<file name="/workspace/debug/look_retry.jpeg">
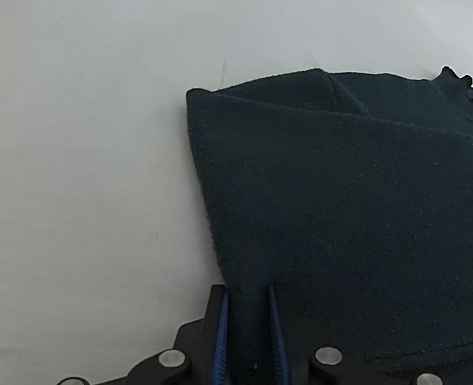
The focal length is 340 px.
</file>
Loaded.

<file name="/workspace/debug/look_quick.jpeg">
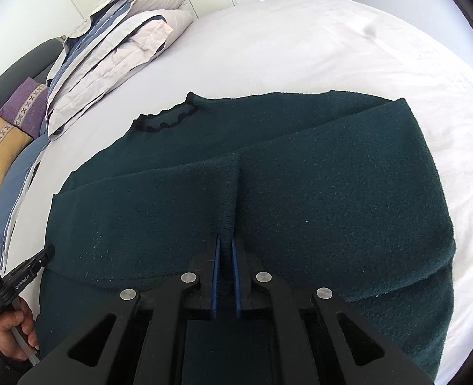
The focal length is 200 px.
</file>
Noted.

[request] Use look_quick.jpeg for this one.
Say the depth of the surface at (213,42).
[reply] 40.5 centimeters.
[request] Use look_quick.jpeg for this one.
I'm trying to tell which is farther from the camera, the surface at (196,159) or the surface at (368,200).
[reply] The surface at (196,159).
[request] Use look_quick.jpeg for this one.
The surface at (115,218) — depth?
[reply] 17.8 centimeters.
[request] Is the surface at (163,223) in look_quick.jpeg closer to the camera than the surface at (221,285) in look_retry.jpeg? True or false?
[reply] False.
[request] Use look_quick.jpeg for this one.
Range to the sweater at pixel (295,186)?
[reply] 14.1 centimeters.
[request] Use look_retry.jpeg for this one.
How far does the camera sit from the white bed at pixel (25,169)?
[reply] 14.8 centimeters.
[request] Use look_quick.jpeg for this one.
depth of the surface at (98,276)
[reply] 15.1 centimeters.
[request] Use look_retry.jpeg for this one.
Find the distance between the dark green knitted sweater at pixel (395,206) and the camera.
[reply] 13.8 centimeters.
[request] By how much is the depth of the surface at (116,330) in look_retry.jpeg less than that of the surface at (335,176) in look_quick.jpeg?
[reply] 3.0 centimeters.
